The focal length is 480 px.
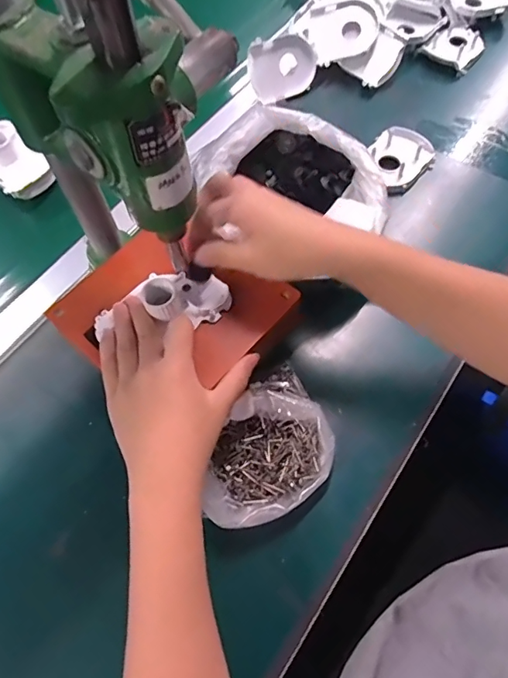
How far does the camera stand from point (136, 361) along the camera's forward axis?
34.7cm

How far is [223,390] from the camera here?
0.341 metres

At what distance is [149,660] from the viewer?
0.277 metres

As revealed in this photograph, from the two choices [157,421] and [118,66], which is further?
[157,421]

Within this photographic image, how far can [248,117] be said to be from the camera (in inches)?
18.25

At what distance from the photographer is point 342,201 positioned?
1.447 feet

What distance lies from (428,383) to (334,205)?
18.1 cm

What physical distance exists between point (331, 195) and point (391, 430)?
0.734ft

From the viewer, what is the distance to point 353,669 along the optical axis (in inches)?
16.16

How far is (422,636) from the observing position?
14.06 inches

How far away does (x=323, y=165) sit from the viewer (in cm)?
47.7

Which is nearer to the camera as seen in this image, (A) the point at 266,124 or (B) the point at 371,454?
(B) the point at 371,454

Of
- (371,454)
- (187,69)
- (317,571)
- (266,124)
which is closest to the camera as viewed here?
(187,69)

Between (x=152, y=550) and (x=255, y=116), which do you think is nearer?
(x=152, y=550)

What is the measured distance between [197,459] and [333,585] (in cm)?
15.3

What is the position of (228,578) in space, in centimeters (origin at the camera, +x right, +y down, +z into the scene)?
(-1.8, 17.2, 34.7)

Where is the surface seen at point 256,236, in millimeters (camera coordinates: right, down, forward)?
(2, -71, 331)

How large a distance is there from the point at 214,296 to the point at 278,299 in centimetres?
5.2

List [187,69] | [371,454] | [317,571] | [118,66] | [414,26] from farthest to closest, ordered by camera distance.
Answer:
[414,26] > [371,454] > [317,571] > [187,69] > [118,66]

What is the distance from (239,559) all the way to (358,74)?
554 mm

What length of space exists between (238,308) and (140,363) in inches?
3.59

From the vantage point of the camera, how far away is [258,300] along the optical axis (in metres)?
0.389

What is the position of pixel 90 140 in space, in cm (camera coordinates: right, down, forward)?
(-8.5, -10.3, 25.0)
